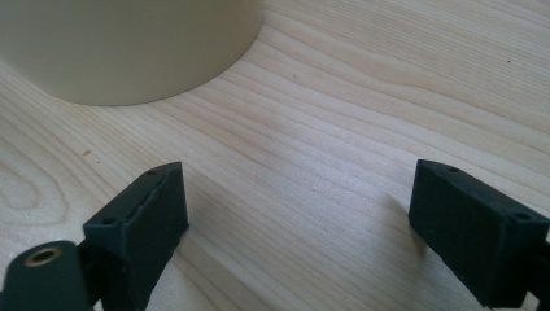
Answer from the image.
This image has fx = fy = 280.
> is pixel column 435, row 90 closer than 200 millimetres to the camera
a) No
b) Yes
b)
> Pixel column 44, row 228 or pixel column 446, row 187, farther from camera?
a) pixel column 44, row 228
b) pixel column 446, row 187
a)
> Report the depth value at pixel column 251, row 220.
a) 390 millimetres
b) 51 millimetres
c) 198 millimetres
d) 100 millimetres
d)
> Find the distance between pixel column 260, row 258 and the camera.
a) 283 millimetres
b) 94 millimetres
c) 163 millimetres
b)
